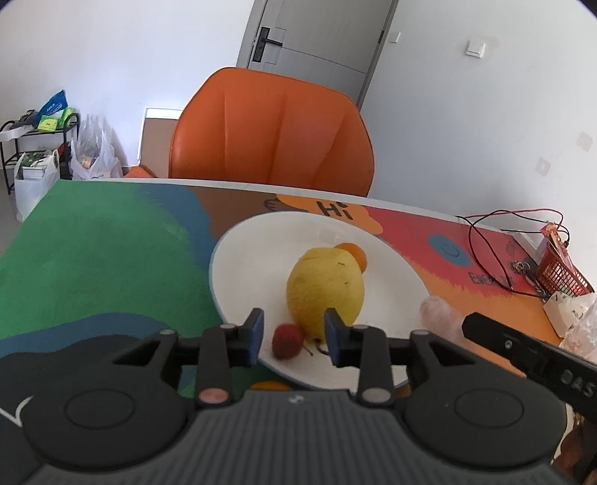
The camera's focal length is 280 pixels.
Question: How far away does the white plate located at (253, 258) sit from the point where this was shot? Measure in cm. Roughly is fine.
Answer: 25

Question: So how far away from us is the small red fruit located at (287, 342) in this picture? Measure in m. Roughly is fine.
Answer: 0.19

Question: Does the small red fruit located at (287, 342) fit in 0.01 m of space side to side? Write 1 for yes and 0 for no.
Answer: 0

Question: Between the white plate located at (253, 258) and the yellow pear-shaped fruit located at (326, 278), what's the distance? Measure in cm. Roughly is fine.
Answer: 8

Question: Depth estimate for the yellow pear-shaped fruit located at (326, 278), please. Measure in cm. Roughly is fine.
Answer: 19

